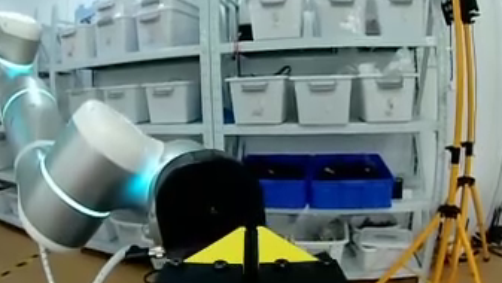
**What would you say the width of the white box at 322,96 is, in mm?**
Best guess: 249 millimeters.

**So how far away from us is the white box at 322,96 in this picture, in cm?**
It's 141.1 centimeters away.

